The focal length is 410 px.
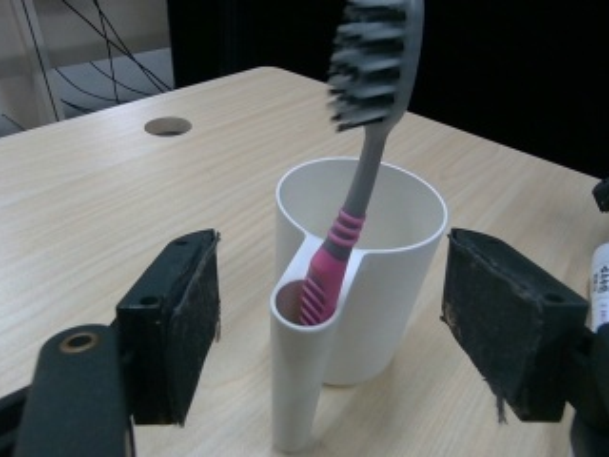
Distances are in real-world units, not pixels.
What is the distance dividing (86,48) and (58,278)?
1542 mm

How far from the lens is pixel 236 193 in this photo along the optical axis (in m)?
0.353

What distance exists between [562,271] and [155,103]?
0.449 metres

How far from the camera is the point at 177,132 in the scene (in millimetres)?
438

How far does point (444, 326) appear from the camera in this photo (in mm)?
257

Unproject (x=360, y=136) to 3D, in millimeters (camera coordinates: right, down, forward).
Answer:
(63, -104, 466)

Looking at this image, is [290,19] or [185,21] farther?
[185,21]

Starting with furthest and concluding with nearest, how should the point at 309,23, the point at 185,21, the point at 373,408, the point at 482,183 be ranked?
the point at 185,21
the point at 309,23
the point at 482,183
the point at 373,408

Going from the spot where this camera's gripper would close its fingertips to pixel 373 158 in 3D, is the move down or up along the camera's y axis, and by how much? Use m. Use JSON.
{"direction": "up", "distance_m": 0.026}

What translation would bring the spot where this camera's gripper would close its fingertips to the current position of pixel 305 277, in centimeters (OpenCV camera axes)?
(-0.8, 0.8, 1.6)

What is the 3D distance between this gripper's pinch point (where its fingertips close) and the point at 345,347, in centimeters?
9.1

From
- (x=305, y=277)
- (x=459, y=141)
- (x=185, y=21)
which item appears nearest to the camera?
(x=305, y=277)

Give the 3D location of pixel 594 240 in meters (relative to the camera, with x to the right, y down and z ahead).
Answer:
(0.243, 0.010, 0.345)

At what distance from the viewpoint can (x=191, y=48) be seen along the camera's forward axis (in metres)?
1.391

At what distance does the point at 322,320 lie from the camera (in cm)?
13.1

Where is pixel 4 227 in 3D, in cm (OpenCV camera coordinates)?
(-21.4, -0.1, 29.1)

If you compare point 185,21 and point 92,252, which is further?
point 185,21

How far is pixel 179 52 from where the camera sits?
1.411 metres

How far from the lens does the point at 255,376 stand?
0.717 feet

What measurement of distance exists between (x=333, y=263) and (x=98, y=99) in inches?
84.03

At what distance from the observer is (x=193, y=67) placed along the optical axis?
1.430m

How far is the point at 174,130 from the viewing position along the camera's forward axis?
0.443m

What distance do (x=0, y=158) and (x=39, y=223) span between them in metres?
0.116

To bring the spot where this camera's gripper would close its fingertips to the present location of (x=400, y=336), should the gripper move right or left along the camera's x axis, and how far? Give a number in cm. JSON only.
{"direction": "right", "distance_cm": 4.0}

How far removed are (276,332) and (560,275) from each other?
0.869 ft

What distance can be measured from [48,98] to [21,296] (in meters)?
1.516

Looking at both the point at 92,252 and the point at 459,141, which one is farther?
the point at 459,141
